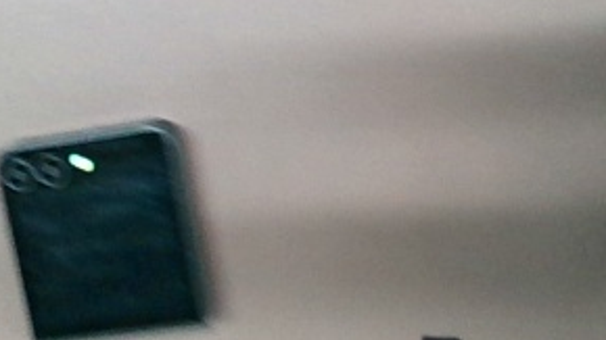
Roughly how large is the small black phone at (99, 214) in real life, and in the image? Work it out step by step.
Physical span ≈ 8.4 cm
Opposite edges: (86, 130), (118, 330)
Span in pixels = √((118 - 86)² + (330 - 130)²) = 203 px
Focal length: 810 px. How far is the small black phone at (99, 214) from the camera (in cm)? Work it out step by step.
Depth = focal length × physical span / span in pixels = 810 × 8.4 / 203 = 33.5 cm
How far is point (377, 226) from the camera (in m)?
0.316
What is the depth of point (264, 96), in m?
0.313
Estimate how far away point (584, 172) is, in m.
0.303
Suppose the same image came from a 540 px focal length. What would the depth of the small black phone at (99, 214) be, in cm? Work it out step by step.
Depth = focal length × physical span / span in pixels = 540 × 8.4 / 203 = 22.3 cm
